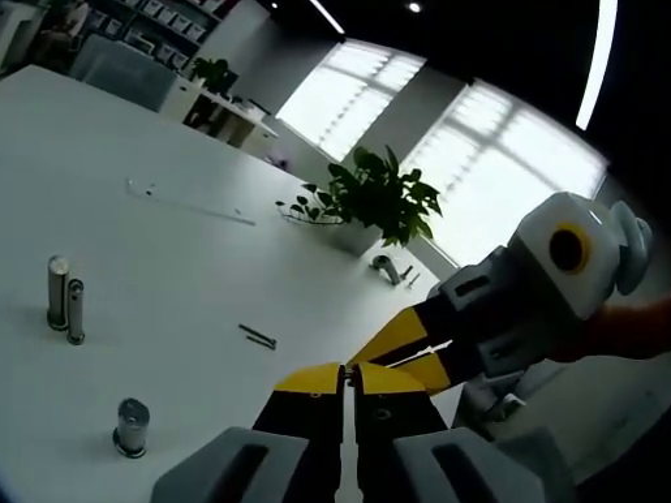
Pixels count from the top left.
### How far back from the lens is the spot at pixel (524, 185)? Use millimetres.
2059 mm.

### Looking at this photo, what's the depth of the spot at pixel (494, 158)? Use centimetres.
223.6 cm.

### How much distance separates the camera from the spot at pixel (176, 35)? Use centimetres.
294.2 cm.

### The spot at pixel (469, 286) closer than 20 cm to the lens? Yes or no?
Yes.

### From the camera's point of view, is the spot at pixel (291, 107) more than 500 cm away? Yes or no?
No.

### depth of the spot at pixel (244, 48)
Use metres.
3.921 m.

